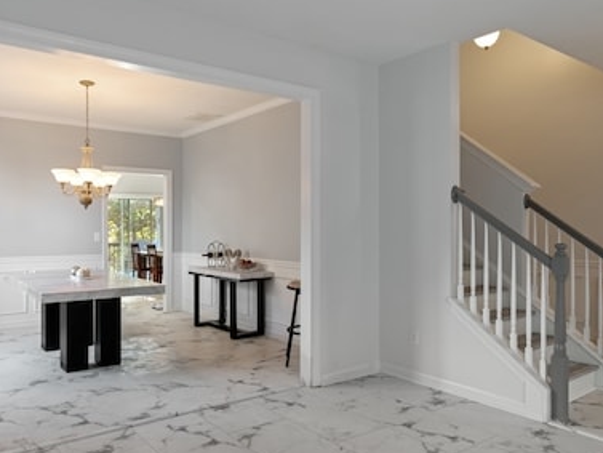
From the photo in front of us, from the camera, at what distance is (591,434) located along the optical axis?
3275 millimetres

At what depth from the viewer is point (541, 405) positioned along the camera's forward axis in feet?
11.4

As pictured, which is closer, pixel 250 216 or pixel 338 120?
pixel 338 120

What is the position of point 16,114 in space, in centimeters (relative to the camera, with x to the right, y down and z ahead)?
(-349, -137, 598)

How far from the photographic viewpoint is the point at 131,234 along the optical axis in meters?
12.0

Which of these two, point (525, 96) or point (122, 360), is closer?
point (122, 360)

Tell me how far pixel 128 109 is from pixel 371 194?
318 cm

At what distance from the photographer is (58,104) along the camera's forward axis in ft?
18.5

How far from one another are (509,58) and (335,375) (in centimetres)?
440

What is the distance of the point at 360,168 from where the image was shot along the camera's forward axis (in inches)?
173

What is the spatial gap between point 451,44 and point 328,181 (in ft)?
4.53

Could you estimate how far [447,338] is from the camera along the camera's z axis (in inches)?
159

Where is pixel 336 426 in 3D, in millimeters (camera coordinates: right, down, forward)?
(208, 1246, 3283)

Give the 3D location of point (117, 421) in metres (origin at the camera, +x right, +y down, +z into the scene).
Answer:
(-1.19, 1.25, 3.24)

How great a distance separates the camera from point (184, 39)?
3248 mm

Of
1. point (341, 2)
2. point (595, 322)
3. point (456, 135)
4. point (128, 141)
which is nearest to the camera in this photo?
point (341, 2)

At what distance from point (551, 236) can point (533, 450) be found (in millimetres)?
3122

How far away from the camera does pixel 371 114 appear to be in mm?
4472

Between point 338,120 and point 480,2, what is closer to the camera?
point 480,2

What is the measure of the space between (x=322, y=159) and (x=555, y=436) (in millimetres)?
2383

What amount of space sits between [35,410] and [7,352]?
1902mm

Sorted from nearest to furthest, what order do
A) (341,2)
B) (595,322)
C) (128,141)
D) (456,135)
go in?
(341,2), (456,135), (595,322), (128,141)

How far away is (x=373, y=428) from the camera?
328cm
